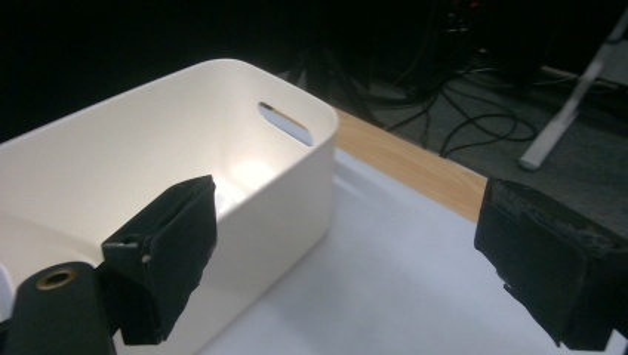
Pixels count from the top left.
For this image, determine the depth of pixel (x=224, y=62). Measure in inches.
roughly 13.2 inches
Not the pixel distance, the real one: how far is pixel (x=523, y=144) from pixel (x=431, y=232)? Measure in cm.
roughly 131.4 centimeters
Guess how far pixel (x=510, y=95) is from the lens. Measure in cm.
roughly 164.2 centimeters
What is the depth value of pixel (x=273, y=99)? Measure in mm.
roughly 324 millimeters
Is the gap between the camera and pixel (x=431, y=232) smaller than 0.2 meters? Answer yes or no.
no
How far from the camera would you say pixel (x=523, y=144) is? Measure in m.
roughly 1.388 meters
